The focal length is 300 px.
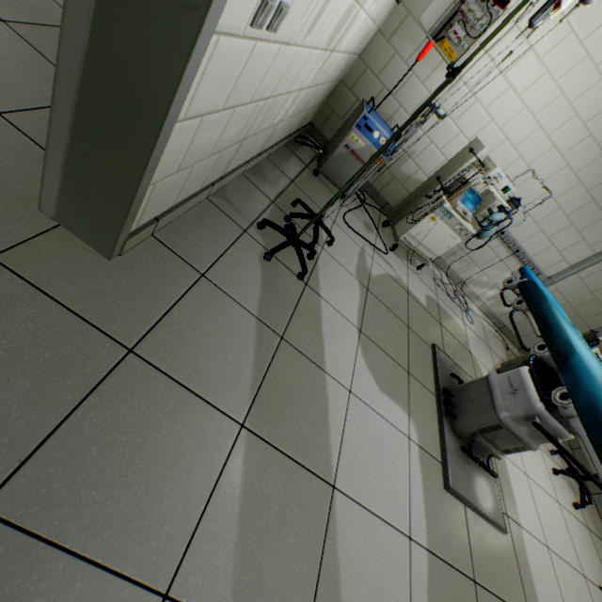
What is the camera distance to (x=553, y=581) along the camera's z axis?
198 centimetres

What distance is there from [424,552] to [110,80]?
217cm

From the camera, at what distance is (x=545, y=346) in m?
1.74

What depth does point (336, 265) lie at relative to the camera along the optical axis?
231cm

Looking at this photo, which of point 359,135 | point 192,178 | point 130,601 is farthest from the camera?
point 359,135

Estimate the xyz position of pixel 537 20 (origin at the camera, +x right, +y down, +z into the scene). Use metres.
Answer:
(1.12, -1.33, 1.43)

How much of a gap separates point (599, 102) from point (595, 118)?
5.4 inches

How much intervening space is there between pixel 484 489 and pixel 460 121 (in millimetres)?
3277

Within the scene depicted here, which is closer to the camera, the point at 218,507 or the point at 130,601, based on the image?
the point at 130,601

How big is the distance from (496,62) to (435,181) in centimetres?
112

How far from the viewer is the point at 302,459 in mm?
1272

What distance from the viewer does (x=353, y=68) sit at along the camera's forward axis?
304cm

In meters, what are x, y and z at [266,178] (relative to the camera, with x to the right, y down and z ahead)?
(-0.27, -0.95, 2.32)

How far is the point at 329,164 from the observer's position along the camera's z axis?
2.76m

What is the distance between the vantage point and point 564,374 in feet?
5.04

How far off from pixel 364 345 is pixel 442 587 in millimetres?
1216

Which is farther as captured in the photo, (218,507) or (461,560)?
(461,560)

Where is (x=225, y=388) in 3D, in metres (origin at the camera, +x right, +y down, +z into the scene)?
(-0.31, 0.36, 1.22)

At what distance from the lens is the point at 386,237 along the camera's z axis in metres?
3.35

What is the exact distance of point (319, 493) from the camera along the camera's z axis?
4.08 feet

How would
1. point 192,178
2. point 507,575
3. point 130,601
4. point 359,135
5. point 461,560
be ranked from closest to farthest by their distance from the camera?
1. point 130,601
2. point 192,178
3. point 461,560
4. point 507,575
5. point 359,135

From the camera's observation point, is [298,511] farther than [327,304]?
No

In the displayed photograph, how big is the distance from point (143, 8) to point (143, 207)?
0.59 metres
